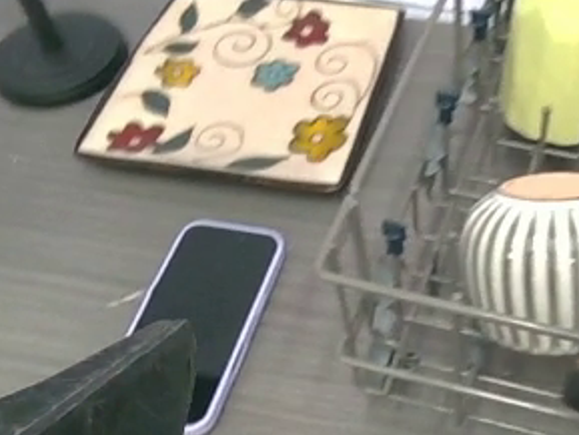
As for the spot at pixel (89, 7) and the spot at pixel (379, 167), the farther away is the spot at pixel (89, 7).
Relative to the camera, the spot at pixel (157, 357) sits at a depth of 14 cm.
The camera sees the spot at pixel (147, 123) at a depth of 63 cm.
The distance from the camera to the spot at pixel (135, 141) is 62 cm.
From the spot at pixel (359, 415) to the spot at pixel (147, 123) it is 30 cm.
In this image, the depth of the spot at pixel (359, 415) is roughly 46 cm.
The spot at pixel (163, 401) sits 14 cm from the camera.
